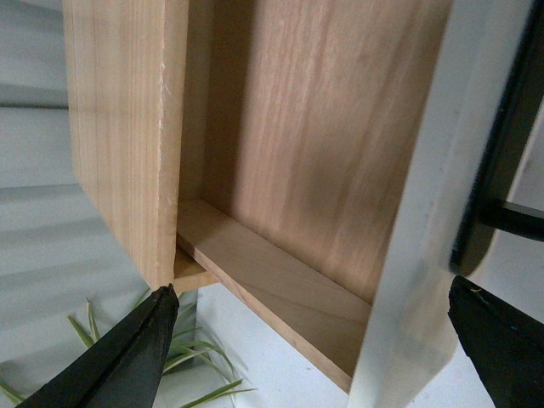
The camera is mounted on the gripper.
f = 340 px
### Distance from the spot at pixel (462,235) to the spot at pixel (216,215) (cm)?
About 20.5 cm, straight-line.

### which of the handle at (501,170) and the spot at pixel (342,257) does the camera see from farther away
The spot at pixel (342,257) is farther.

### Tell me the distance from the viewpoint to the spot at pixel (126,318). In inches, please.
Depth: 3.3 in.

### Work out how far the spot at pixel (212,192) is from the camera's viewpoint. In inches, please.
That's 11.5 in.

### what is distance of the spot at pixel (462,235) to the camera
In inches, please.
About 3.8 in from the camera.

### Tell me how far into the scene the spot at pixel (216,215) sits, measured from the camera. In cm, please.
Maybe 27.6 cm.

